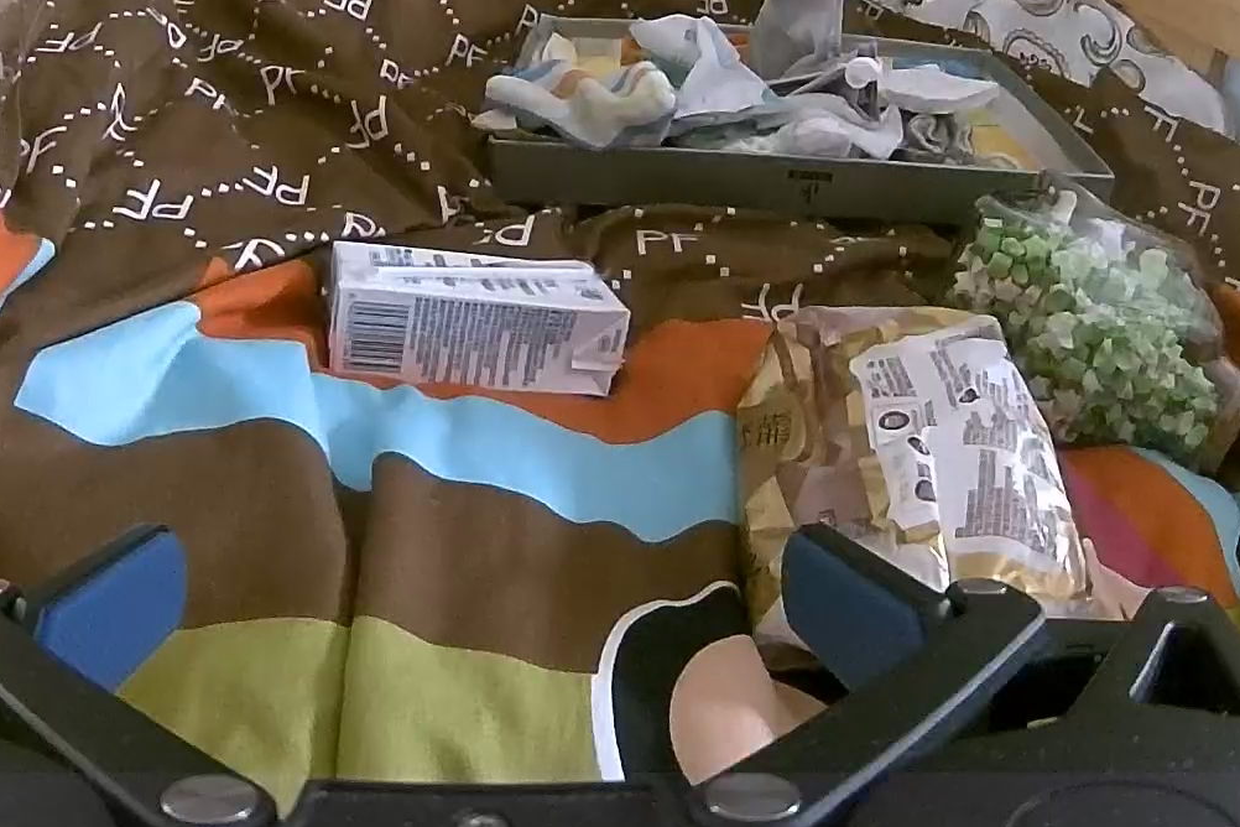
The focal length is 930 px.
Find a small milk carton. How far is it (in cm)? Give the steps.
Position in the image: (474, 323)
Edge pixels: (329, 311), (628, 333)
Apparent size = √((628 - 329)² + (333 - 311)²) = 300 px
Physical size ≈ 11.5 cm
Distance from the camera = focal length · physical size / apparent size = 930 · 11.5 / 300 = 35.6 cm
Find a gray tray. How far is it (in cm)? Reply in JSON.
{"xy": [783, 181], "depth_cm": 45.6}
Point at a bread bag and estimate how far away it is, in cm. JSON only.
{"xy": [932, 447], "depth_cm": 24.0}
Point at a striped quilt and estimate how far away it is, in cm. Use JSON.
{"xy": [251, 484], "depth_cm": 23.3}
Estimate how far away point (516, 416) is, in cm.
31.9
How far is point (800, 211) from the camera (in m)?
0.46
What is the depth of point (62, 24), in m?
0.45
